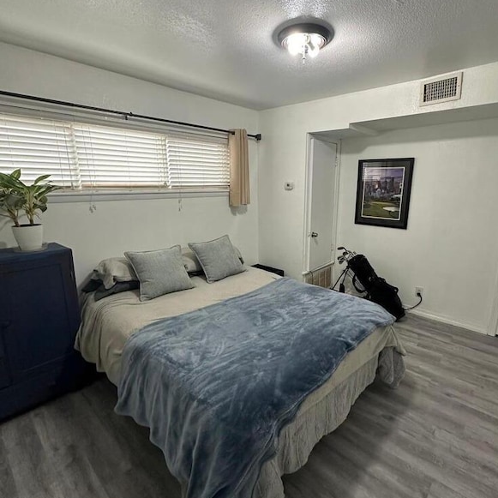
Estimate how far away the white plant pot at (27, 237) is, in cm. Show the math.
Opposite edges: (13, 236), (43, 236)
Real size ~ 20.6 cm
Size in pixels = 43 - 13 = 30 px
Focal length ~ 290 px
Depth = focal length * real size / size in pixels = 290 * 20.6 / 30 = 199.1 cm
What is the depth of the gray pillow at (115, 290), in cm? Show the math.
Opposite edges: (93, 294), (139, 283)
Real size ~ 39.1 cm
Size in pixels = sqrt((139 - 93)**2 + (294 - 283)**2) = 47 px
Depth = focal length * real size / size in pixels = 290 * 39.1 / 47 = 241.3 cm
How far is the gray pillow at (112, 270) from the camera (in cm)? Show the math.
Opposite edges: (93, 275), (131, 264)
Real size ~ 33.7 cm
Size in pixels = sqrt((131 - 93)**2 + (275 - 264)**2) = 40 px
Depth = focal length * real size / size in pixels = 290 * 33.7 / 40 = 244.3 cm
